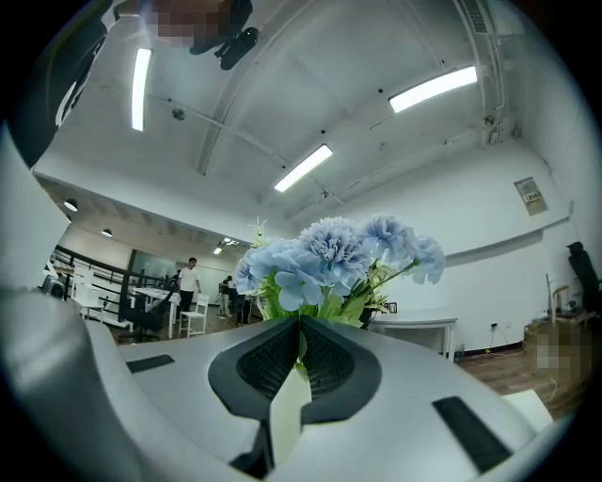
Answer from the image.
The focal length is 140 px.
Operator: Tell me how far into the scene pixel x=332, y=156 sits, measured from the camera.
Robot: around 2.29 m
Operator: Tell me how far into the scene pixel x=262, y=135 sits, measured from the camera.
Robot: around 2.02 m
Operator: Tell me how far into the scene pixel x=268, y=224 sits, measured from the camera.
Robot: around 3.60 m
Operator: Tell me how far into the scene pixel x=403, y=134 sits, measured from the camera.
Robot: around 1.63 m
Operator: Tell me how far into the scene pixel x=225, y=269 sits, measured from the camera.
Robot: around 5.82 m
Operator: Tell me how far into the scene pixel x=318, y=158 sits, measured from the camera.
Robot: around 1.80 m
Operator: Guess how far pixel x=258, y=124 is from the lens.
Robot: around 1.84 m
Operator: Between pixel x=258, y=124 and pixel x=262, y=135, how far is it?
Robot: around 0.20 m
